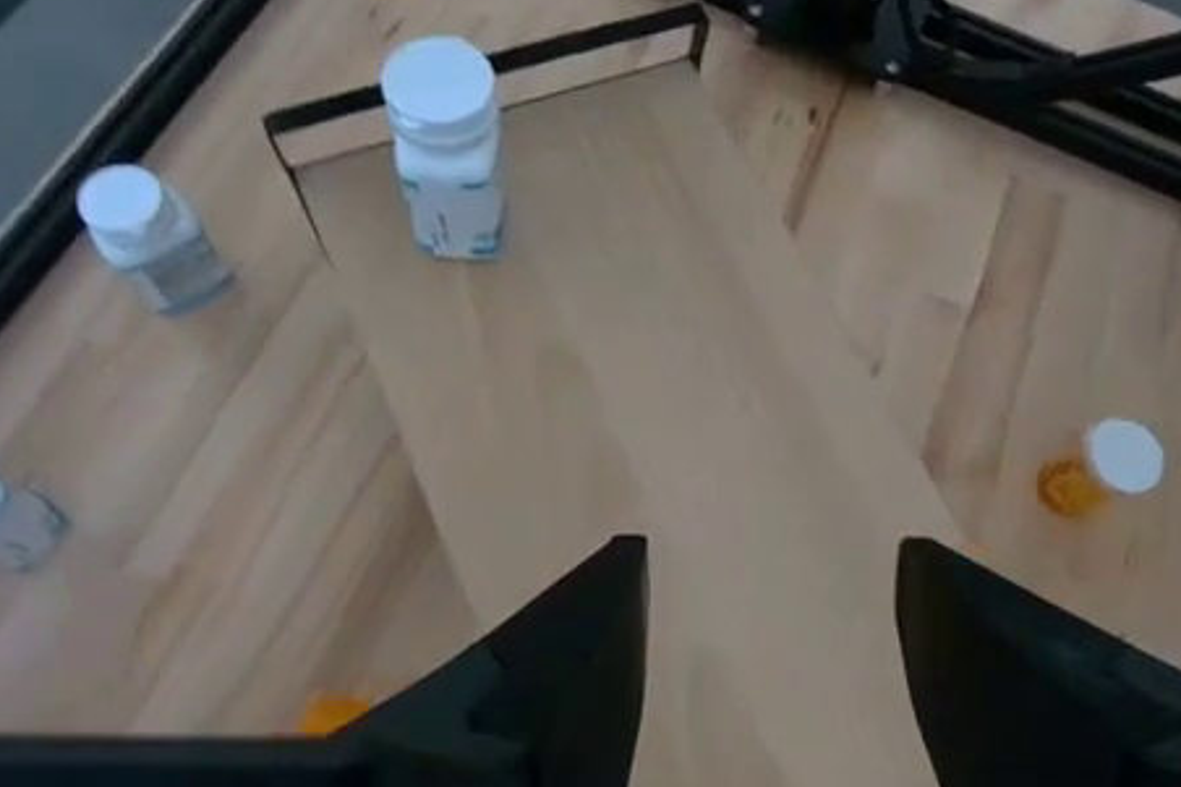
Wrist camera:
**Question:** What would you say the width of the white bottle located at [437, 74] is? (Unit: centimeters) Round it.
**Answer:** 4 cm.

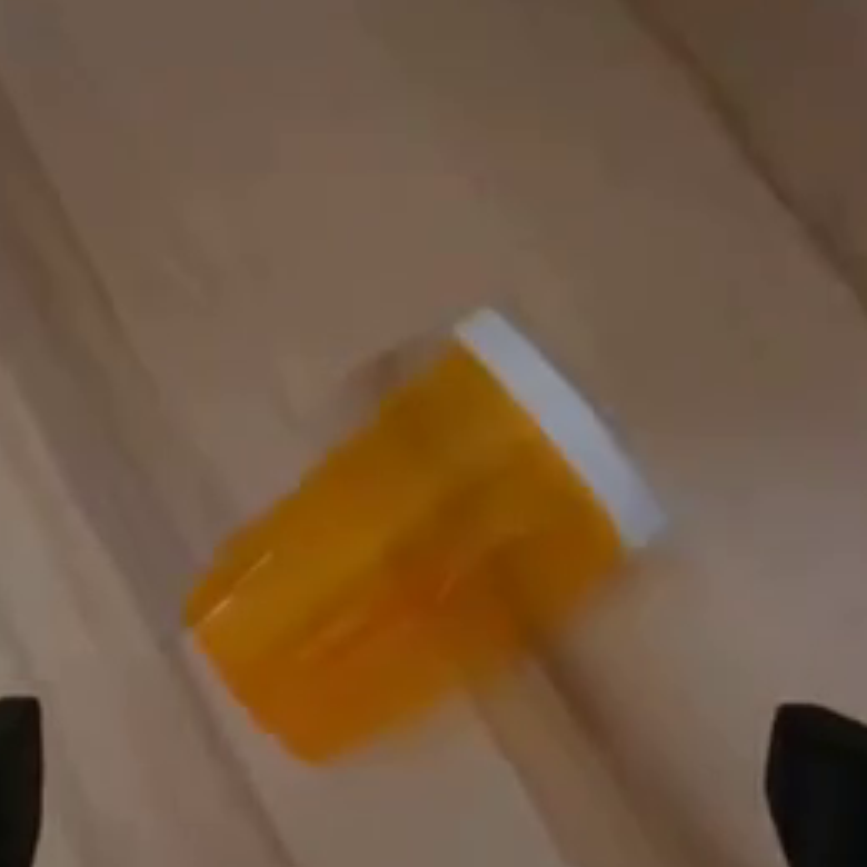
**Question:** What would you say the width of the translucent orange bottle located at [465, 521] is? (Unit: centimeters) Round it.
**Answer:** 7 cm.

